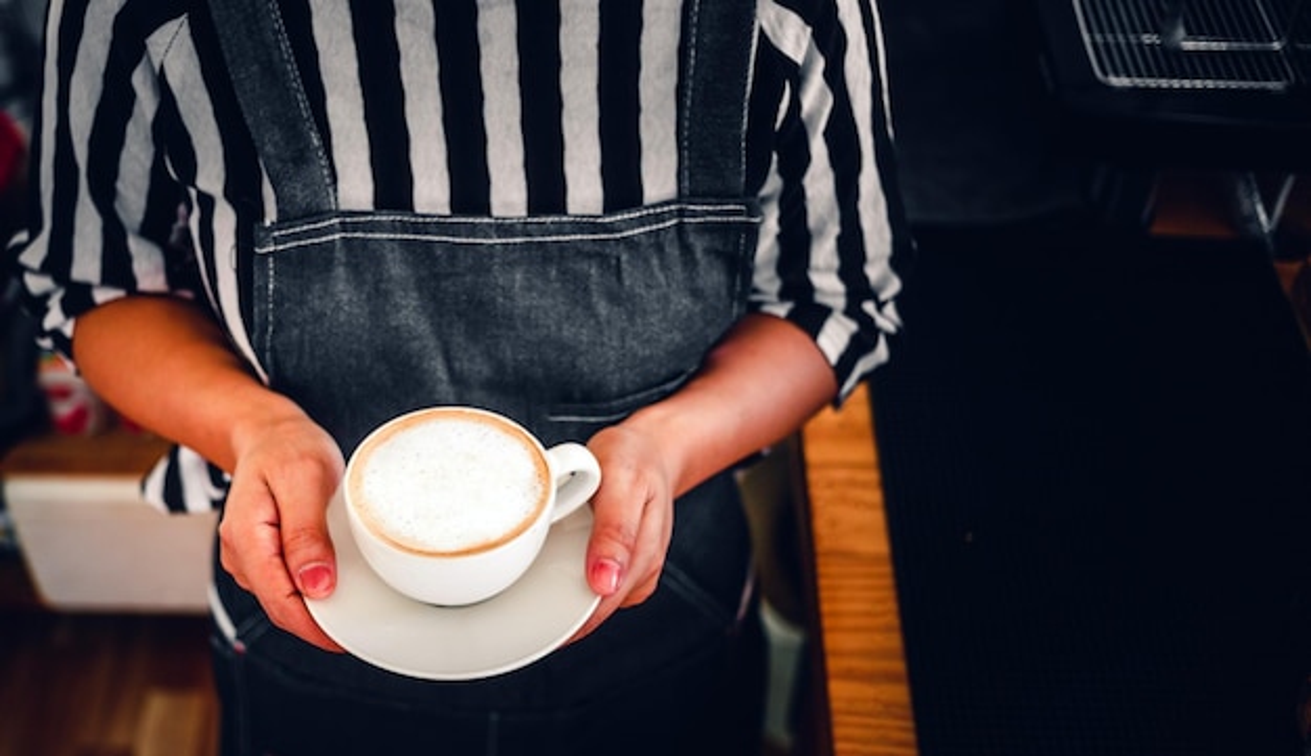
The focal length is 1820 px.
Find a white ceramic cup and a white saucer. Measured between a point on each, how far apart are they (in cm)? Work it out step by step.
White ceramic cup: at (459, 501), depth: about 90.9 cm
White saucer: at (459, 627), depth: about 93.8 cm
Offset in the image plane: about 6.7 cm
Depth offset = 93.8 - 90.9 = 2.9 cm
Distance = sqrt(offset in the image plane^2 + depth offset^2) = sqrt(6.7^2 + 2.9^2) = 7.3 cm
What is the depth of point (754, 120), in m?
1.054
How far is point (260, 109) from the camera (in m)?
0.995
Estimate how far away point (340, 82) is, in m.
1.011
